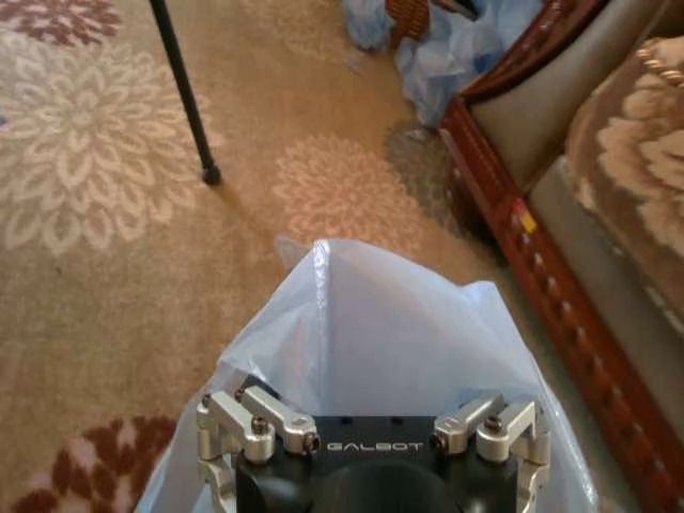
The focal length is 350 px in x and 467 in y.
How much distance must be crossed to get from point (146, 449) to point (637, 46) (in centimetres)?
76.1

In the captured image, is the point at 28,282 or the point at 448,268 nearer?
the point at 28,282

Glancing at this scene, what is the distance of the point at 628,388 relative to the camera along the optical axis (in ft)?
1.677

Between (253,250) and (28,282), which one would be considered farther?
(253,250)

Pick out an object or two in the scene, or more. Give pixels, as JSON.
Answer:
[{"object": "garbage bag", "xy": [395, 353]}]

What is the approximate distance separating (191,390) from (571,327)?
0.589 m

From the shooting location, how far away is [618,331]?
52.9 centimetres

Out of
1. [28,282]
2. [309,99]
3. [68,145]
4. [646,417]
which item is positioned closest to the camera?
[28,282]

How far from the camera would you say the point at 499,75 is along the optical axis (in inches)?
27.92

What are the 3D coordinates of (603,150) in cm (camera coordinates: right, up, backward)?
(35.2, 11.5, -47.2)

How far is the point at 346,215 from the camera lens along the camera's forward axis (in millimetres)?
714

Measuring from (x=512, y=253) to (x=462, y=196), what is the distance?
19.8 centimetres

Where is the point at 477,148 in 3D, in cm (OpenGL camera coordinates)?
(28.3, 18.5, -74.8)

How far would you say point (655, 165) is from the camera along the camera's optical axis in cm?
42.3

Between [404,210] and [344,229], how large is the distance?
0.567 ft

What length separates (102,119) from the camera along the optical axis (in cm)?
60.0

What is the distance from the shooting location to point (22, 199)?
0.478 metres

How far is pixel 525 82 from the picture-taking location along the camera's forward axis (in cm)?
66.0
